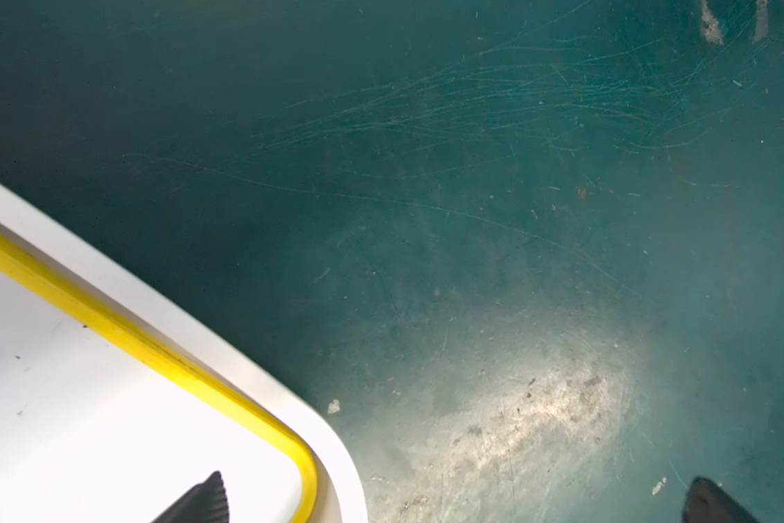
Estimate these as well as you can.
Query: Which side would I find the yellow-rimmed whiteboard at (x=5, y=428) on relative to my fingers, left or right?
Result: Left.
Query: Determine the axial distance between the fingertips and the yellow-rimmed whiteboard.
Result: About 0.063 m.
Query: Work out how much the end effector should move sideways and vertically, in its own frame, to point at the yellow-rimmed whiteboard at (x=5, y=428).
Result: 0.175 m left / 0.064 m down.
